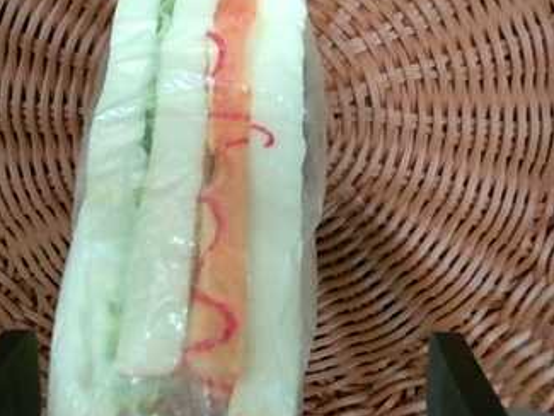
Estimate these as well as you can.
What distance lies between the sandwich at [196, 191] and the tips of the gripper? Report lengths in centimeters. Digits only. 4.6
